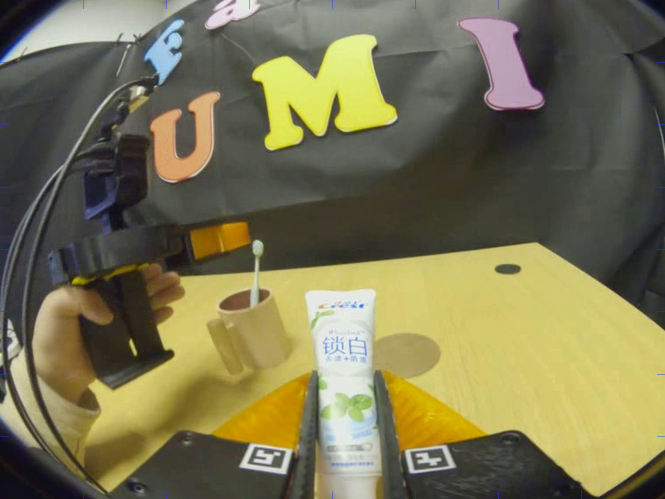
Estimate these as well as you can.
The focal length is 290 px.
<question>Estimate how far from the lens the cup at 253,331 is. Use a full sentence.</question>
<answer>The camera depth at the cup at 253,331 is 293 mm.</answer>
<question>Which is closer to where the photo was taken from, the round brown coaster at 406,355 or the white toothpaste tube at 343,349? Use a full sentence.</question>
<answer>Of the round brown coaster at 406,355 and the white toothpaste tube at 343,349, the one in front from the camera's view is the white toothpaste tube.</answer>
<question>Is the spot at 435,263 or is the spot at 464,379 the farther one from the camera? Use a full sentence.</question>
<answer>Of the spot at 435,263 and the spot at 464,379, the more distant from the viewpoint is the spot at 435,263.</answer>
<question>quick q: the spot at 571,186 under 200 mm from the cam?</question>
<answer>no</answer>
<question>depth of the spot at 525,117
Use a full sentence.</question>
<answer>From where the picture was taken, the spot at 525,117 is about 454 mm away.</answer>
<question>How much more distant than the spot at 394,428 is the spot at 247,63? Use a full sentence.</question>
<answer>Compared with the spot at 394,428, the spot at 247,63 is farther from the lens by 575 mm.</answer>
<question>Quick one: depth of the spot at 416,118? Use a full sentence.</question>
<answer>In this image, the depth of the spot at 416,118 is roughly 560 mm.</answer>
